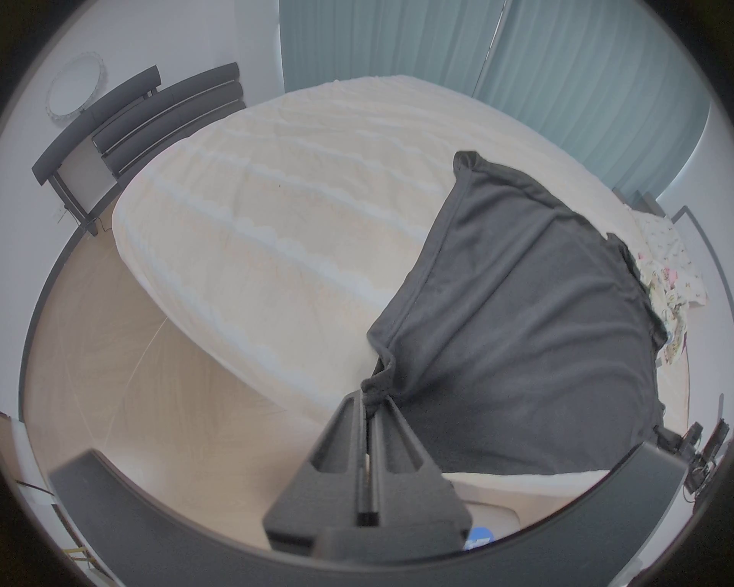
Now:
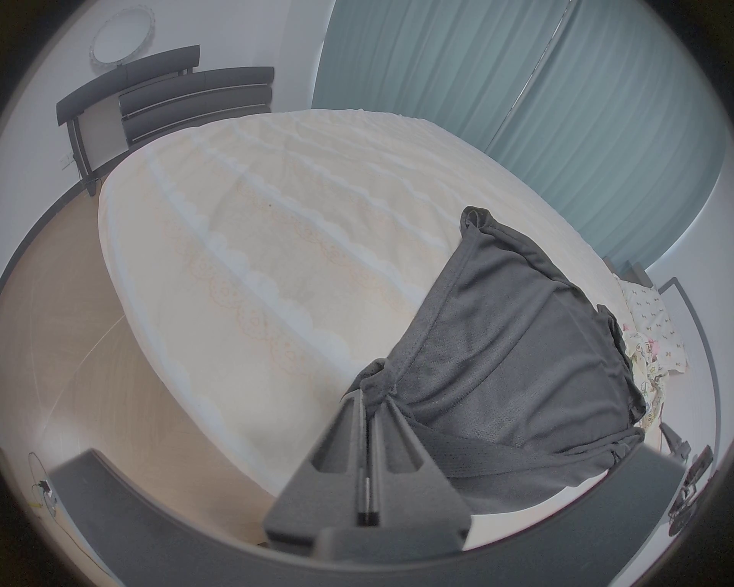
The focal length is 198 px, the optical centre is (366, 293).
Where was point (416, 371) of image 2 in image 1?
[428, 291]
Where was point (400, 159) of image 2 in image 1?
[385, 120]
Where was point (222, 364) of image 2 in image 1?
[272, 312]
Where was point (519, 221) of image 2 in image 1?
[514, 158]
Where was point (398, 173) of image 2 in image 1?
[386, 133]
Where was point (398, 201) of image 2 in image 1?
[390, 158]
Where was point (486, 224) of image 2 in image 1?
[477, 164]
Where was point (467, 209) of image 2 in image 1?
[457, 153]
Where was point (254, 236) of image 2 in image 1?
[274, 212]
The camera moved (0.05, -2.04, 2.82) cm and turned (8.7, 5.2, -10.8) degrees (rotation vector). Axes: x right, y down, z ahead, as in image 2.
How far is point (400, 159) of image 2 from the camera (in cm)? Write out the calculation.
In image 1: (385, 120)
Lens distortion: too large to triangulate
Depth ≈ 30.3 cm
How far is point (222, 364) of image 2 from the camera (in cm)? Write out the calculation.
In image 1: (272, 312)
Lens distortion: too large to triangulate
Depth ≈ 9.0 cm
